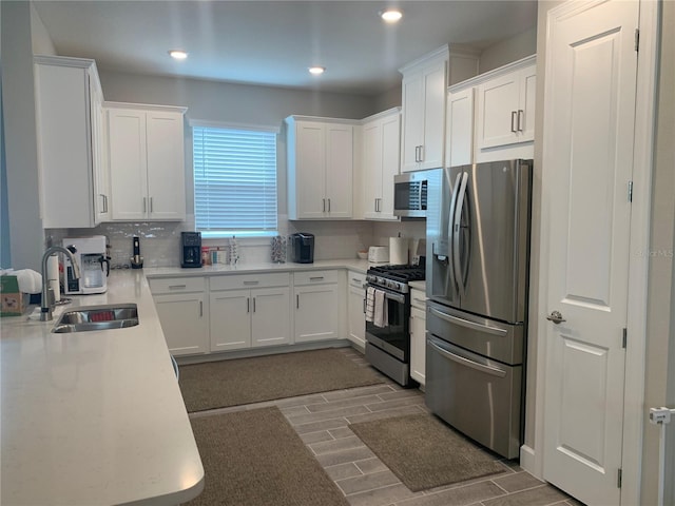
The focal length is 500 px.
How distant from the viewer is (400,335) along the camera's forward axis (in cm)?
412

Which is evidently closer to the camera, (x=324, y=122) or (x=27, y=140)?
(x=27, y=140)

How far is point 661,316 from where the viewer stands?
2115 millimetres

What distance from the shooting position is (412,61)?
14.3 feet

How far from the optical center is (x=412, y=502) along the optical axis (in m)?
2.57

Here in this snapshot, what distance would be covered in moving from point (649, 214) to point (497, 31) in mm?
2091

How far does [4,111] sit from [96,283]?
1210 millimetres

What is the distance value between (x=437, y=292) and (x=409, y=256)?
5.08ft

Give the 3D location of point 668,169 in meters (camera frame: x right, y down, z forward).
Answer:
(1.36, -0.34, 2.07)

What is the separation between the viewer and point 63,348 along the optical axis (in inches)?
82.1

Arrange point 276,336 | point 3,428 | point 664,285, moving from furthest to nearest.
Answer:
point 276,336, point 664,285, point 3,428

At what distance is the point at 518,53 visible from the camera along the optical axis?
3707 millimetres

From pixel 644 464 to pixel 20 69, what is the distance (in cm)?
399

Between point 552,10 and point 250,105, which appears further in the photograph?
point 250,105

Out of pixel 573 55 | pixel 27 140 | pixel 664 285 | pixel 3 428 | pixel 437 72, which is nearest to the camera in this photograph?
pixel 3 428

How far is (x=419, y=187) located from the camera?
416 centimetres

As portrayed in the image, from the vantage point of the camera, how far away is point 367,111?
5879 millimetres

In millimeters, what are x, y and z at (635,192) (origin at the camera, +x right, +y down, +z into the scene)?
(1302, -265, 2197)

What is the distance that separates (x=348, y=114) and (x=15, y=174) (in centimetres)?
359

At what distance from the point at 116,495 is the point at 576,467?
233 cm

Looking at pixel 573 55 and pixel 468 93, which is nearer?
pixel 573 55

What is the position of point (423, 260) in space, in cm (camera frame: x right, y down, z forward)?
(81, 7, 473)

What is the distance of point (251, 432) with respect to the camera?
335cm
